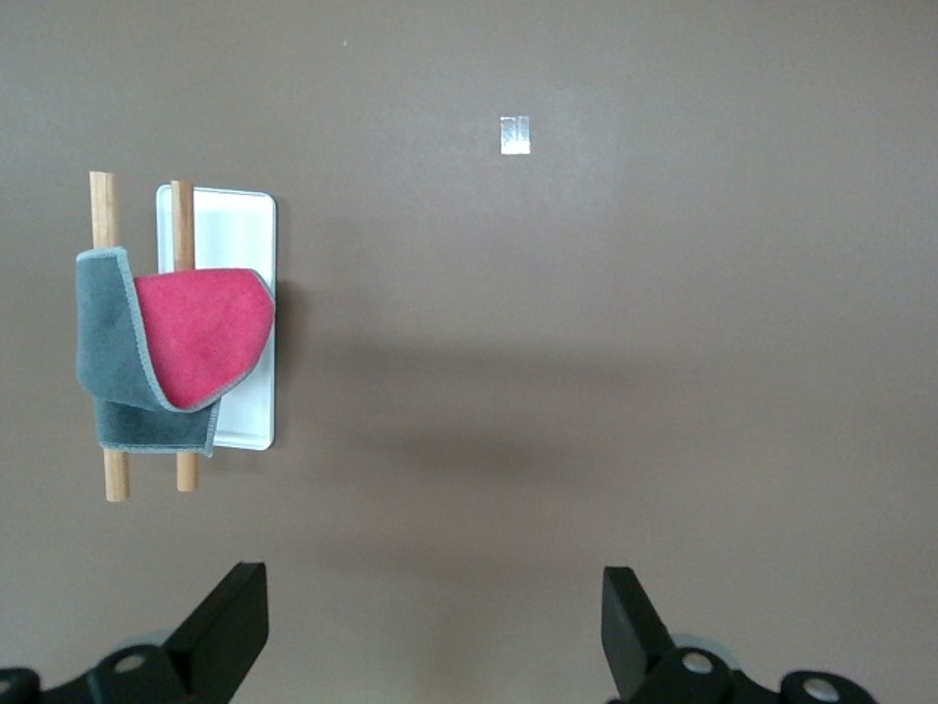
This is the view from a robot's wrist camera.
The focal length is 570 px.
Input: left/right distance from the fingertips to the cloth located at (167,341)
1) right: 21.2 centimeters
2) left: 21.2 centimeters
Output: 2)
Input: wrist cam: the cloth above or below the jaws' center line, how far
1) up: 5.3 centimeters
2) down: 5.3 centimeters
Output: 1)
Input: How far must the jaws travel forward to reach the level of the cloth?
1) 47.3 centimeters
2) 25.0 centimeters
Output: 2)
